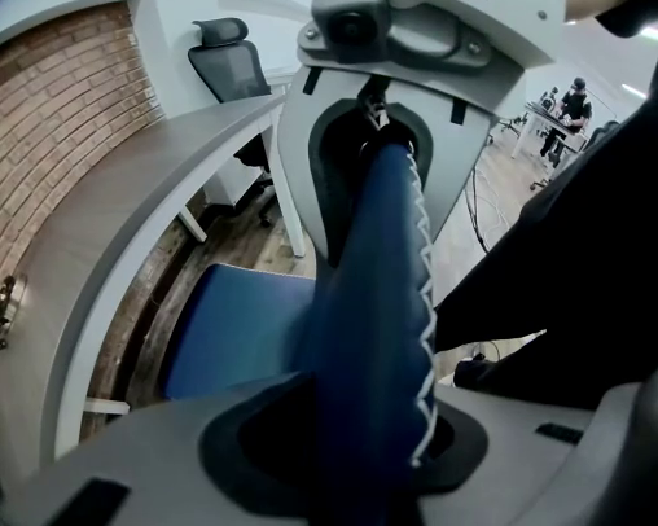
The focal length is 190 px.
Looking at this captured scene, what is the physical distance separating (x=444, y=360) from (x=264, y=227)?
1.22m

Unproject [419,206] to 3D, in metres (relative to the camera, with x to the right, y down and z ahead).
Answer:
(0.034, -0.022, 0.070)

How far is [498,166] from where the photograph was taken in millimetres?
1601

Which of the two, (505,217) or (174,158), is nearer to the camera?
(174,158)

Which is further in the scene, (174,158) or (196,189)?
(196,189)

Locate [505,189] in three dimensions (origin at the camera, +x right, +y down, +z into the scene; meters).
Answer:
(1.609, -0.713, 1.355)

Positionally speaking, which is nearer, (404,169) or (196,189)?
(404,169)

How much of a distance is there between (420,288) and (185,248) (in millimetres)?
1371

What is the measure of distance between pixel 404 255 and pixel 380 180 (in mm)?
41

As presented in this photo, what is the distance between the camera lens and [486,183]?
140.0 cm

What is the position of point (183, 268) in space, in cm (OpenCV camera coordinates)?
(-89.9, 2.3, 105.6)

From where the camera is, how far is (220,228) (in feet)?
3.98

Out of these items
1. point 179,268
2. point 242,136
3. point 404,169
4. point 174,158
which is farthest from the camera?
point 179,268

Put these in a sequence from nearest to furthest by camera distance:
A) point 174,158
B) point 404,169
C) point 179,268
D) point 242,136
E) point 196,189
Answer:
point 404,169, point 174,158, point 196,189, point 242,136, point 179,268

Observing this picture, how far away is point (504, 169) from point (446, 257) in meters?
1.73

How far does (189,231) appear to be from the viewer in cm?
107.3

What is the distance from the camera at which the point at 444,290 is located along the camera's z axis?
890 mm

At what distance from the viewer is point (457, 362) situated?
2.271ft

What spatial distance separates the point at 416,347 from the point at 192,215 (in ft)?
4.61

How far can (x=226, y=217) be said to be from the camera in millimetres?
1271

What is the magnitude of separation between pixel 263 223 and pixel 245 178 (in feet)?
1.27

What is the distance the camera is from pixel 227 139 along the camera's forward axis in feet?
1.11

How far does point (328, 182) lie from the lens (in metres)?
0.10
